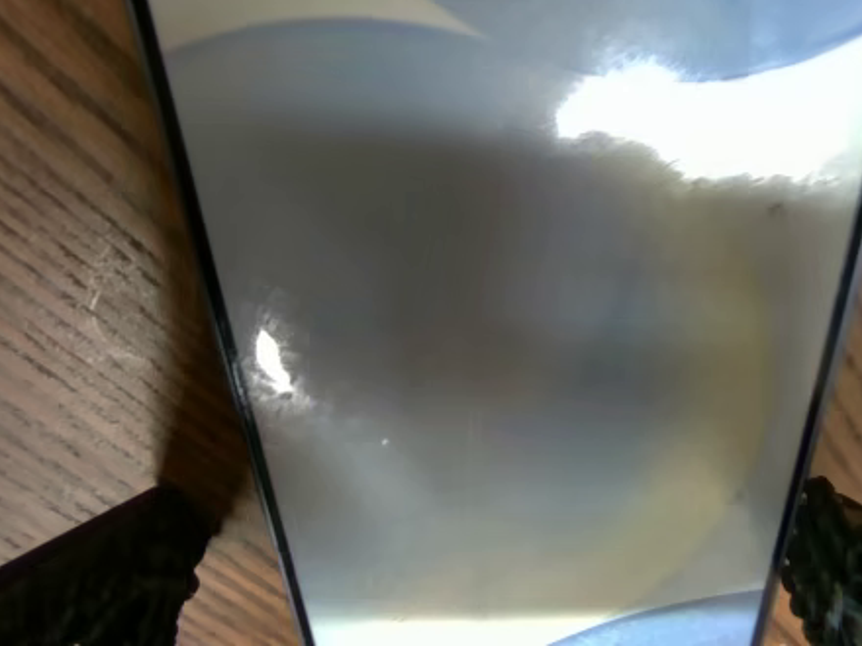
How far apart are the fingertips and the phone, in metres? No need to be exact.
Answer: 0.06 metres
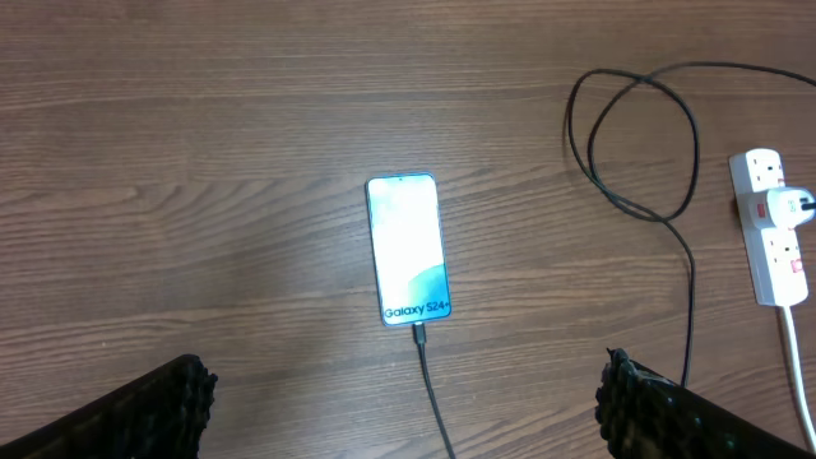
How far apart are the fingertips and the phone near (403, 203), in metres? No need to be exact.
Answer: 0.36 metres
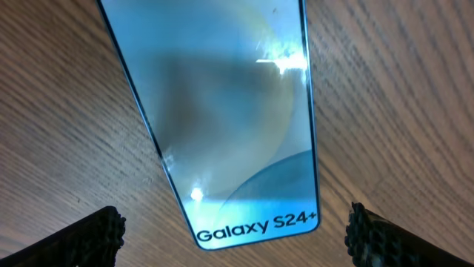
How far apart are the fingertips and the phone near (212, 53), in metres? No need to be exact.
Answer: 0.07 metres
